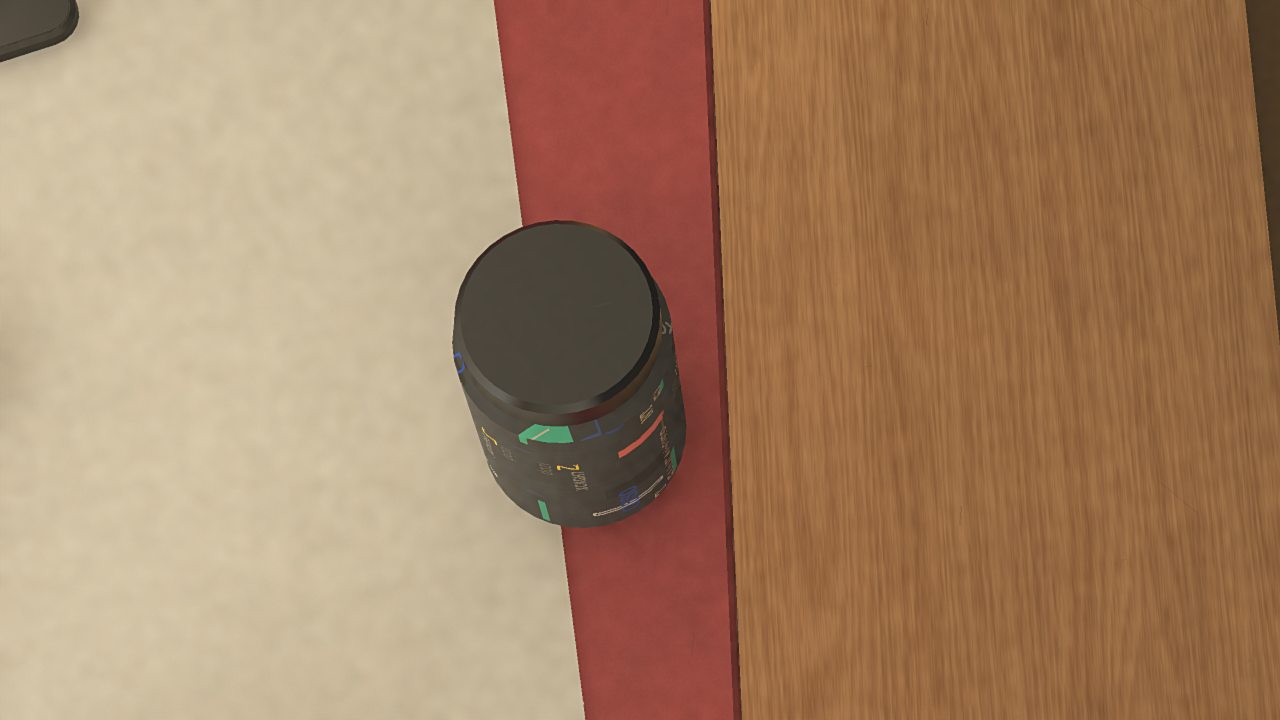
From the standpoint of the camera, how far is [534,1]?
1120 mm

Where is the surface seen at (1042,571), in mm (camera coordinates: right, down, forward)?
(206, 108, 1754)

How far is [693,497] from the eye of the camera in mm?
1061

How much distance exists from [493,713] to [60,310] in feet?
0.634

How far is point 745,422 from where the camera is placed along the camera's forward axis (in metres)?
1.791

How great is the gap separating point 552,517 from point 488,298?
0.104 m

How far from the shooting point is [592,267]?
0.968 meters

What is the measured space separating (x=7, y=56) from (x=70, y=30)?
2.2 cm

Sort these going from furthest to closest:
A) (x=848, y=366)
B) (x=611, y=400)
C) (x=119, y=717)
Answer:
1. (x=848, y=366)
2. (x=119, y=717)
3. (x=611, y=400)

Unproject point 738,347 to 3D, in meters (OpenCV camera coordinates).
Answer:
(0.052, -0.007, 1.805)

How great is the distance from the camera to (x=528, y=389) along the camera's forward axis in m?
0.957

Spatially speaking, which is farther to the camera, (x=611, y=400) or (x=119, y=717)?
(x=119, y=717)

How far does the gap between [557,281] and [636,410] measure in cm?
4.3

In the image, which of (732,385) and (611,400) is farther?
(732,385)

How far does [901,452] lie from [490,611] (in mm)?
752

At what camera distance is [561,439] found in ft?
3.188

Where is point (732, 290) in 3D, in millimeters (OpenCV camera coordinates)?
(49, -37, 1816)

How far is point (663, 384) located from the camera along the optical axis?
98.2 centimetres

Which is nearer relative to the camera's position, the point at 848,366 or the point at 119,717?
the point at 119,717

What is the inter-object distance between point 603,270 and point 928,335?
0.849 m

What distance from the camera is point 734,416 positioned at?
70.56 inches

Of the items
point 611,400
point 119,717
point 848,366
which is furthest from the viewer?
point 848,366

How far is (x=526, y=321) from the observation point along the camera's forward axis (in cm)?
96.4
